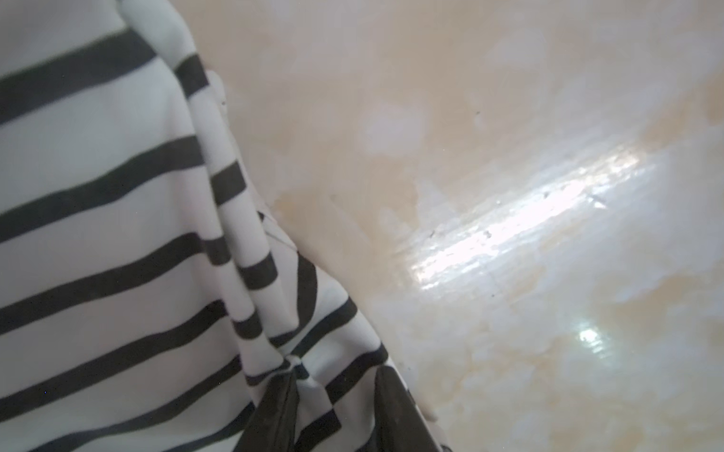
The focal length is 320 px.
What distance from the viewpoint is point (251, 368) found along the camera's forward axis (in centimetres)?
8.6

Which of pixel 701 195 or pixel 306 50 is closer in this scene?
pixel 306 50

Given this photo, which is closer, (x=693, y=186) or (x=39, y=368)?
(x=39, y=368)

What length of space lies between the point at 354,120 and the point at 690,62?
3.46 inches

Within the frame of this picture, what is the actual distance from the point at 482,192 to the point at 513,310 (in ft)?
0.136

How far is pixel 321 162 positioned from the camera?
8.4cm

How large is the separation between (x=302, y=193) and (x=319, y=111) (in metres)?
0.021

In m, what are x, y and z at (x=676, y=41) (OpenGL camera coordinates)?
(0.079, 0.044, -0.087)

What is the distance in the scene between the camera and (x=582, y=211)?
0.101 metres

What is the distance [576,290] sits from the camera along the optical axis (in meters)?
0.111

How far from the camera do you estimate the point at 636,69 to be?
0.088m

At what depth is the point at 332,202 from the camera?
0.089 meters

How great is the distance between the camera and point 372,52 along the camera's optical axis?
0.251ft

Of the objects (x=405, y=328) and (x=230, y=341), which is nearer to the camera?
(x=230, y=341)

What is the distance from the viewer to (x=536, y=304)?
111 mm

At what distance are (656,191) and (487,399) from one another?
8.2cm

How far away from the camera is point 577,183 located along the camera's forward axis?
9.7 cm

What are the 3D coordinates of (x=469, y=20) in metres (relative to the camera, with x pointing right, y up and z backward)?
(0.025, 0.046, -0.078)

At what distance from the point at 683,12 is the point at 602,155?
3.5cm

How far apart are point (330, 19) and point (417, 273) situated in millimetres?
70

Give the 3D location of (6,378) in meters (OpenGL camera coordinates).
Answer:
(-0.096, -0.038, -0.078)
